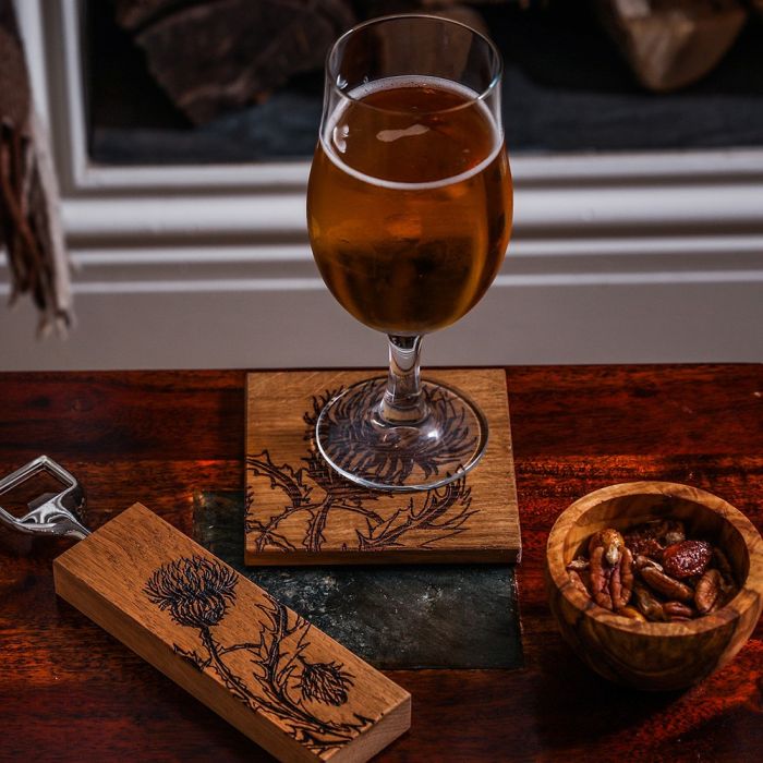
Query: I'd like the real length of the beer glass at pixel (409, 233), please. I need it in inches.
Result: 7.0 inches
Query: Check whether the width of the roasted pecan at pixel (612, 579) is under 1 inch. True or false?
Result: true
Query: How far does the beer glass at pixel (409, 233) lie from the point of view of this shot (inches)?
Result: 28.6 inches
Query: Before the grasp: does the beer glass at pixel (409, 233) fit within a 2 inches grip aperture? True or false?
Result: false
